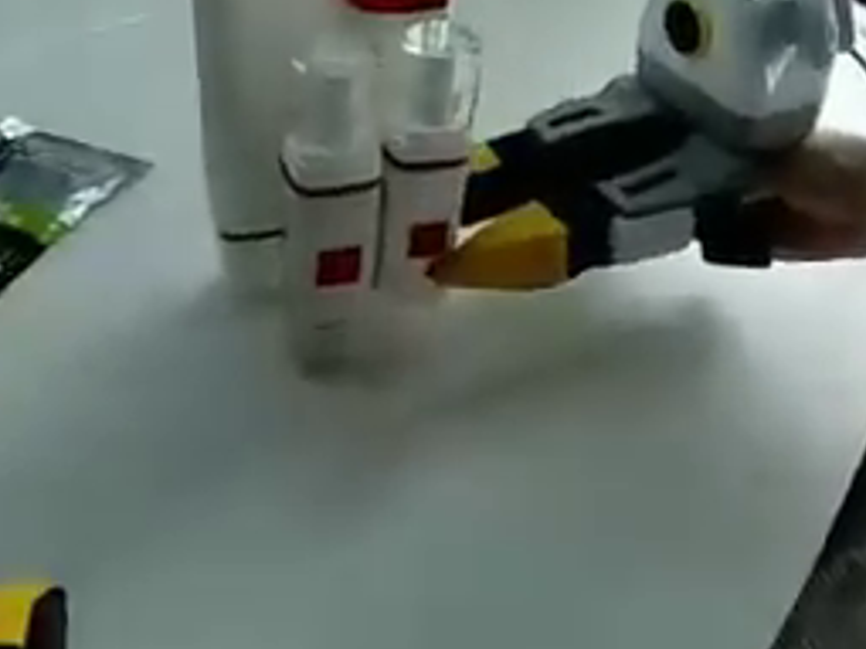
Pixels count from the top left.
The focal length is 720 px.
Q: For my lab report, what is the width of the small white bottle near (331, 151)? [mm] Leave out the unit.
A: 29
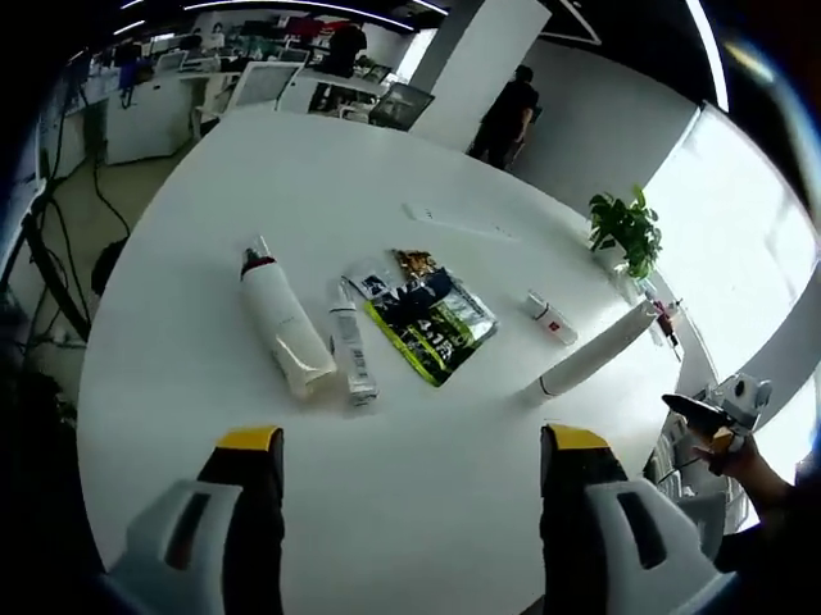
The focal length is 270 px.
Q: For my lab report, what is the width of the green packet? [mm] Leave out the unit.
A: 114
